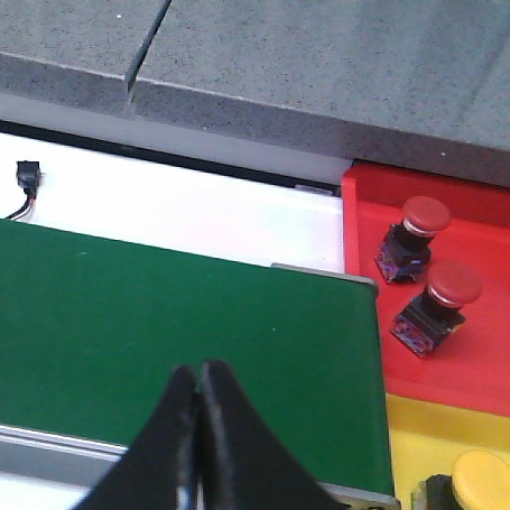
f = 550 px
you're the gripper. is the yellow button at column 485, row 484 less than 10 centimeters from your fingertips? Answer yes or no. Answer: No.
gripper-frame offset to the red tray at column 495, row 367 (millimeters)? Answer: Measured from the fingertips in the tool frame, the red tray at column 495, row 367 lies 235 millimeters to the right, 170 millimeters down and 292 millimeters forward.
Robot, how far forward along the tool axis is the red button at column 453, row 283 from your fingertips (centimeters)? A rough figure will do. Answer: 27 centimeters along the approach axis.
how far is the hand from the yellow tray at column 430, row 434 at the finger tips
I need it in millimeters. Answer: roughly 338 millimeters
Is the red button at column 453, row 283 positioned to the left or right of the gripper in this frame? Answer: Right, no doubt.
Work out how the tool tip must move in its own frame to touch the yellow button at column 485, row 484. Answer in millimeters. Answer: You'd move 153 millimeters to the right, 152 millimeters down and 144 millimeters forward.
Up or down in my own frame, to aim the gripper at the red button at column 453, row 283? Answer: In the tool frame, pointing straight at the red button at column 453, row 283 requires the gripper to move down.
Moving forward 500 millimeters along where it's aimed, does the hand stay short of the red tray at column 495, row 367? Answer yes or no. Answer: No.
